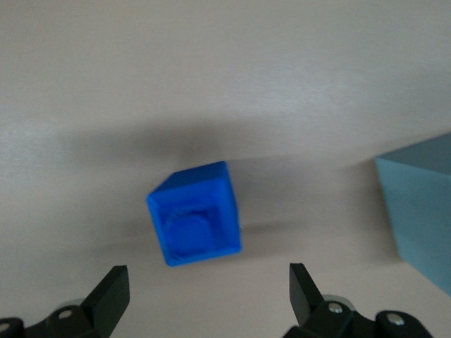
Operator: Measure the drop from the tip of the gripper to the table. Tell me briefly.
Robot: The tips are 67 mm up.
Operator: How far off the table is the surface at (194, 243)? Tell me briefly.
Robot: Its height is 68 mm.
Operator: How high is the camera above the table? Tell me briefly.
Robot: The camera is at 213 mm.
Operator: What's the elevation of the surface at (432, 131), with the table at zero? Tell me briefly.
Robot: Its height is 0 mm.
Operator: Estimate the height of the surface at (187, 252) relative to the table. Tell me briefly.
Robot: Its height is 67 mm.
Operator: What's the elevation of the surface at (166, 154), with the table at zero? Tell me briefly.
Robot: It's 0 mm up.
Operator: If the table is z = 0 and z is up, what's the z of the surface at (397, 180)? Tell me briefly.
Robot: Its height is 22 mm.
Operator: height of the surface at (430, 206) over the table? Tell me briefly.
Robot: It's 51 mm up.
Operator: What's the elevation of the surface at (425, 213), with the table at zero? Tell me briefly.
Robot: It's 45 mm up.
